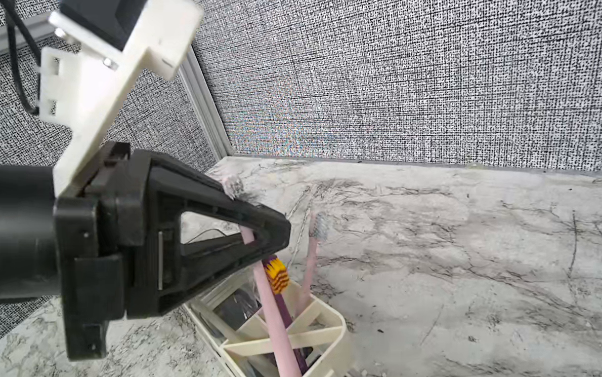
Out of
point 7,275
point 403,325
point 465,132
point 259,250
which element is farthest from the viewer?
point 465,132

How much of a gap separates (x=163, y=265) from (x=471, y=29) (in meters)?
0.498

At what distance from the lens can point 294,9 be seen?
620 millimetres

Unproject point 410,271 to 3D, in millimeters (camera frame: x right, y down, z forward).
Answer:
(137, 99, 435)

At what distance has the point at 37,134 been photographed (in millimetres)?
621

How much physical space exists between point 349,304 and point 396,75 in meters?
0.351

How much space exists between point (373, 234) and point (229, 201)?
0.380m

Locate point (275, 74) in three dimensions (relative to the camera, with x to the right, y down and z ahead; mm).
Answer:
(-54, -216, 711)

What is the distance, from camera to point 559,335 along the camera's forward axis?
0.320 meters

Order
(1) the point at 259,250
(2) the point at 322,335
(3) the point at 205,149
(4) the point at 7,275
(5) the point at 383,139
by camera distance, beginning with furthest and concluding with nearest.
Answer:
1. (3) the point at 205,149
2. (5) the point at 383,139
3. (2) the point at 322,335
4. (1) the point at 259,250
5. (4) the point at 7,275

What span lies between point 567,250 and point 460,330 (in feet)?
0.516

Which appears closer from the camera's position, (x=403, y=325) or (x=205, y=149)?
(x=403, y=325)

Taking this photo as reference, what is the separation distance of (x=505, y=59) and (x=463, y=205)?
18.7 centimetres

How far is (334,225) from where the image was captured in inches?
22.16

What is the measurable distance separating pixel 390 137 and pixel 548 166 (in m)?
0.232

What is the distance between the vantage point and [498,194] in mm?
507

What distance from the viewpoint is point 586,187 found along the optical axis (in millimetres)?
464

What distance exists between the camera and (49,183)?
14.3cm

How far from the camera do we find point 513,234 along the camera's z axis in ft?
1.432

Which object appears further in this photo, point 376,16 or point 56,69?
point 376,16

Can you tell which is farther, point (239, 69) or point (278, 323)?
point (239, 69)

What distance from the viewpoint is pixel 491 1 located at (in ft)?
1.488

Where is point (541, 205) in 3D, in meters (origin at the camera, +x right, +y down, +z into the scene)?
(0.310, 0.022, 0.461)
